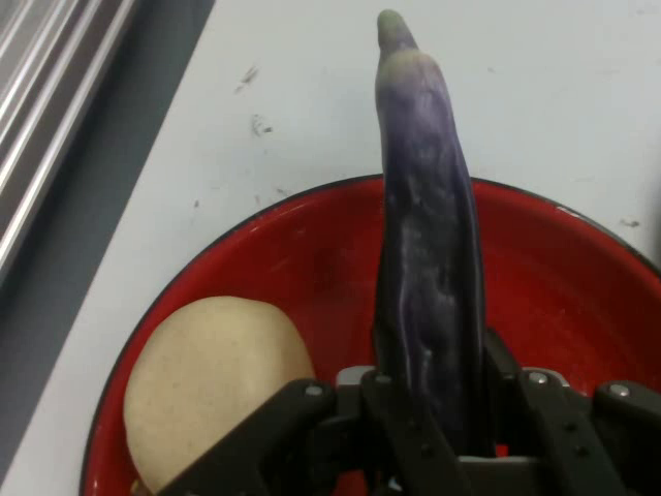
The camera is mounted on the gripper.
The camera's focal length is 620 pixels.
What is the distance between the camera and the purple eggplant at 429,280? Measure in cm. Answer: 16.2 centimetres.
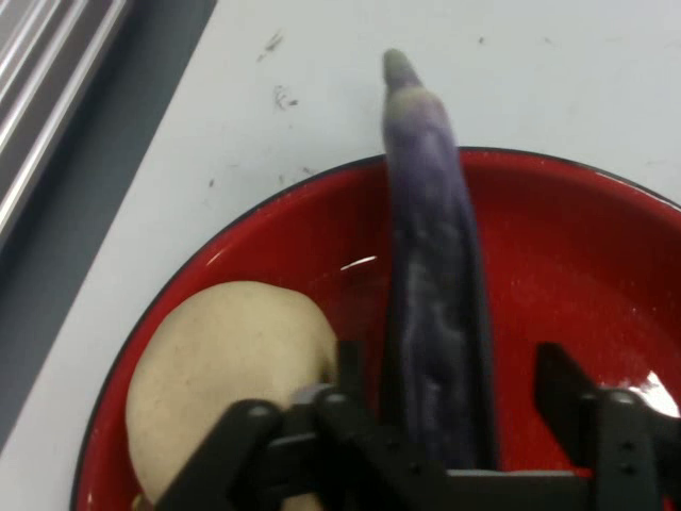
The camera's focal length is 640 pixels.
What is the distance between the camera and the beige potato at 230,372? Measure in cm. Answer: 18.7 centimetres.
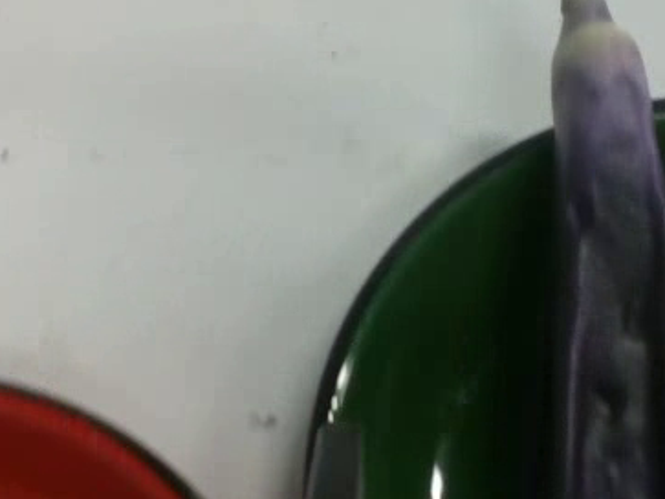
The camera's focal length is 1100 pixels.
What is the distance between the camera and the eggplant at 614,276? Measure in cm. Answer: 27.7 centimetres.
